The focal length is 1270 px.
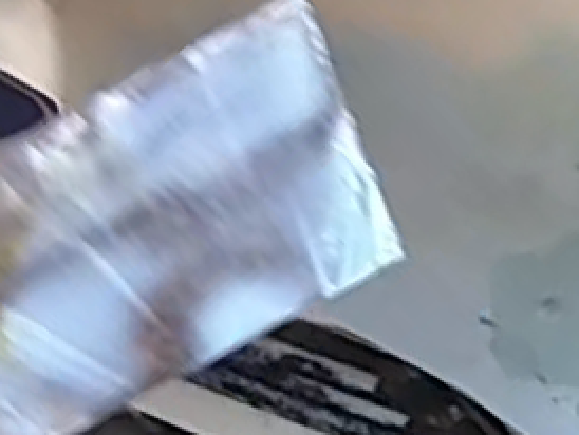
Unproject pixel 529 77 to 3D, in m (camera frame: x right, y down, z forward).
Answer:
(0.061, -0.036, 0.332)

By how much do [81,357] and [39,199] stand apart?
1.69 inches

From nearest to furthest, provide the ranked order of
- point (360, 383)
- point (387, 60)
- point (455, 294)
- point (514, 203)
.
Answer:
1. point (387, 60)
2. point (514, 203)
3. point (455, 294)
4. point (360, 383)

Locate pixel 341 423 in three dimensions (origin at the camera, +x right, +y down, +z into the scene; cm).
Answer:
(2.3, 9.3, 57.5)

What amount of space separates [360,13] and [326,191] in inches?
2.35

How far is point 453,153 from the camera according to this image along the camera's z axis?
38.5cm

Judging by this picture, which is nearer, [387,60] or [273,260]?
[273,260]

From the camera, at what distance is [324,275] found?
30.5cm

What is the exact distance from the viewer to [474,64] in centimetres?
33.5

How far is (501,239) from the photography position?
41.2 cm

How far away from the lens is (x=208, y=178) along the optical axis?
283 millimetres

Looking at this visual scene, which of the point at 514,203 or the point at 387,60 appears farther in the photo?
the point at 514,203

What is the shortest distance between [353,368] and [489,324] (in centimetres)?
9.9

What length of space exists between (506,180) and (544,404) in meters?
0.135

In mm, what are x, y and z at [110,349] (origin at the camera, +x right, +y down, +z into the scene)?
(-42, 31, 295)

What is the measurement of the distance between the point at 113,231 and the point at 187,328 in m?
0.033

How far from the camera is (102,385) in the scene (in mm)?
299

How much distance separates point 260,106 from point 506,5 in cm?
7.5

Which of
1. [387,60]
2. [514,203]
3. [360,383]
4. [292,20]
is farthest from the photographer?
[360,383]

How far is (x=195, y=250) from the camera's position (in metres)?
0.290

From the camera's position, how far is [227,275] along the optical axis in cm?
29.7

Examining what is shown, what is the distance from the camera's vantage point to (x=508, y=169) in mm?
383

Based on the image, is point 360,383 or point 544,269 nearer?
point 544,269
